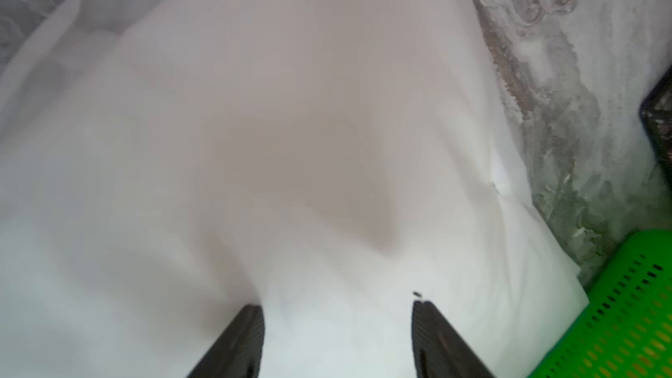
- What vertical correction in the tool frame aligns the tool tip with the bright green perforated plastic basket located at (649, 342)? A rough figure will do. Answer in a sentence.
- In the end effector's frame, the bright green perforated plastic basket's up/down displacement from the approach line is 13 cm down.
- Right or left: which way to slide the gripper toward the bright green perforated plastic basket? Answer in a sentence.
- Horizontally, the bright green perforated plastic basket is offset from the gripper to the right.
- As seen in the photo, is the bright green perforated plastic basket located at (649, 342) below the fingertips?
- Yes.
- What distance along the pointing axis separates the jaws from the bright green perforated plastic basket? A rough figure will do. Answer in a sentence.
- Looking down the gripper's axis, the fingertips are behind the bright green perforated plastic basket by 7 cm.
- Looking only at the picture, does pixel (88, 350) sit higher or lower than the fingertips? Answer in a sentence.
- In the picture, pixel (88, 350) appears lower than the fingertips.
